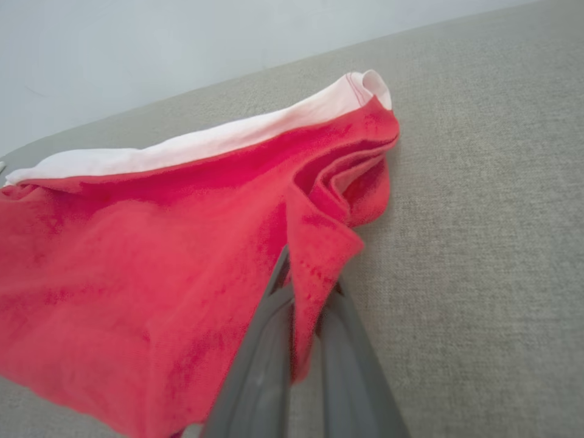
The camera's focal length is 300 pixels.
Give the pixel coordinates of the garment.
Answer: (141,261)
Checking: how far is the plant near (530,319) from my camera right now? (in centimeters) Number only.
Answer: not in frame
